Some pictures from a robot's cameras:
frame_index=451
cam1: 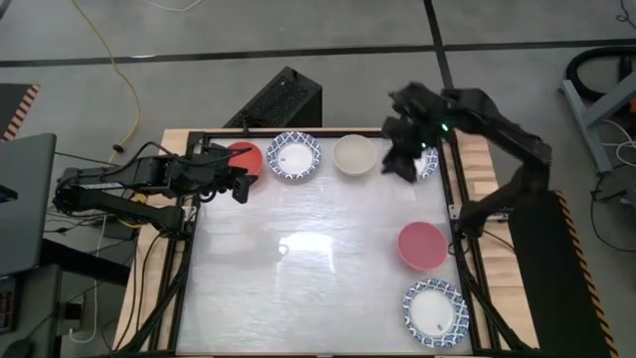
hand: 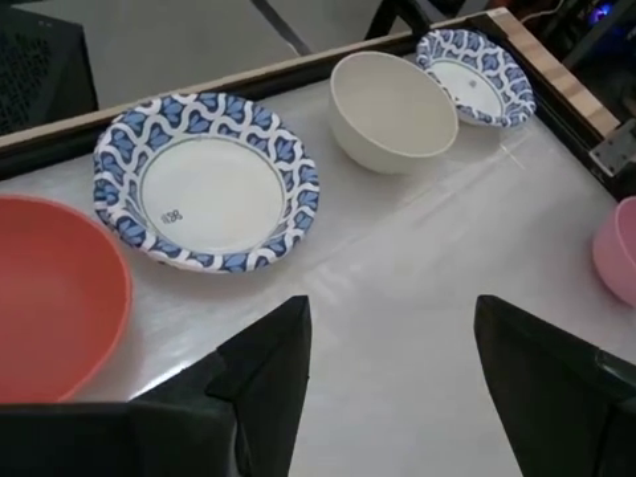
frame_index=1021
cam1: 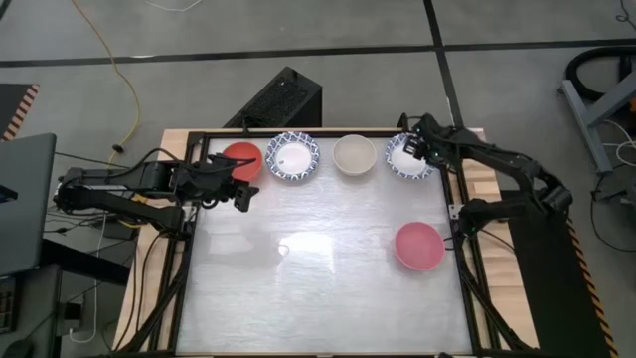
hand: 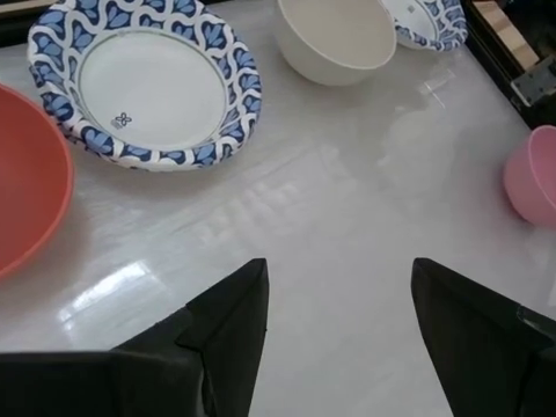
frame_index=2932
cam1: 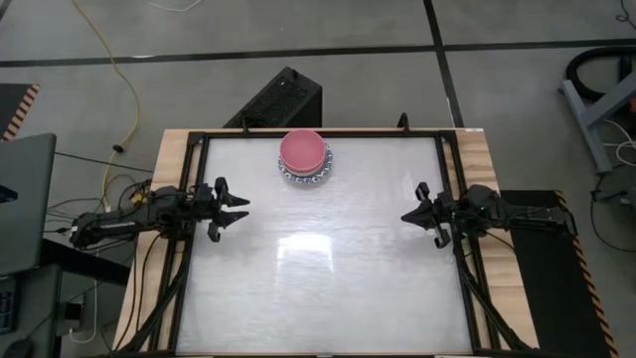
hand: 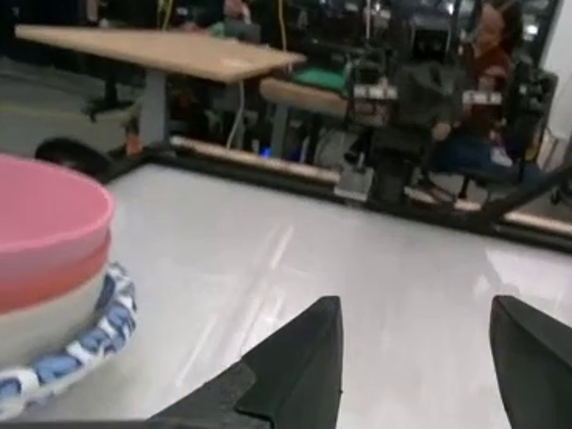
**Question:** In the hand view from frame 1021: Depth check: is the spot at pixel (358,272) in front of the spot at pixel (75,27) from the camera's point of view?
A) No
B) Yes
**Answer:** A

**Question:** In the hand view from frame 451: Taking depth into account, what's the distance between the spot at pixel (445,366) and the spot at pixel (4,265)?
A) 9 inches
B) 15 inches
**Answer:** B

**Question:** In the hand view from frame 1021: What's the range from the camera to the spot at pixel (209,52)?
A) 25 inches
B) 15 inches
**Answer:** B

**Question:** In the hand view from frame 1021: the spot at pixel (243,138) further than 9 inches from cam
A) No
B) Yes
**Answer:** B

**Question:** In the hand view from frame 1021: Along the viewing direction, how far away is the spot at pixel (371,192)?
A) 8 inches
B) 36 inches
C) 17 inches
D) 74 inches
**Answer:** C

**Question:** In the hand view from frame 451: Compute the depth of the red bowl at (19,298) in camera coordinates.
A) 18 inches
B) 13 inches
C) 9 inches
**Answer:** B

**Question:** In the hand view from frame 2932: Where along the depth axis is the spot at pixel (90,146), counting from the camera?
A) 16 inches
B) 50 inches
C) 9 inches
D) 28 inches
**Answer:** D

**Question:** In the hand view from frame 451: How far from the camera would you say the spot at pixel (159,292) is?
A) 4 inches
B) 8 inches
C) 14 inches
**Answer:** C

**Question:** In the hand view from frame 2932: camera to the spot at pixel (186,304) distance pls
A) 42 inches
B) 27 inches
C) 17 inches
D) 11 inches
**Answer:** C

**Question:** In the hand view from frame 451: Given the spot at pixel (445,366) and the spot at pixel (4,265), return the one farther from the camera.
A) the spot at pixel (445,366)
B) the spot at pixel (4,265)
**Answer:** A

